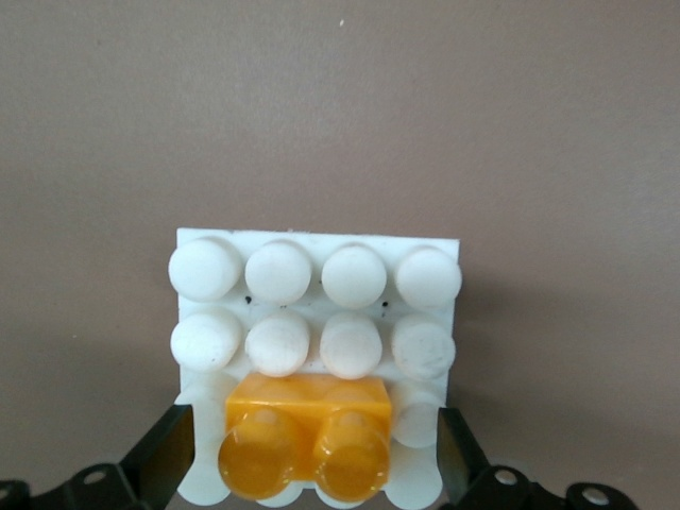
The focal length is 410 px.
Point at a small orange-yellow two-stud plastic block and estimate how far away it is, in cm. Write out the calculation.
Position in the image: (308, 427)
Opposite edges: (226, 434), (389, 439)
Span in pixels = sqrt((389 - 226)^2 + (439 - 434)^2) = 163 px
Physical span: about 6.0 cm
Distance = focal length * physical span / span in pixels = 410 * 6.0 / 163 = 15.1 cm
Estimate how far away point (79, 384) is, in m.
0.200
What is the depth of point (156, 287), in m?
0.193
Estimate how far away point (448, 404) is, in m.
0.203
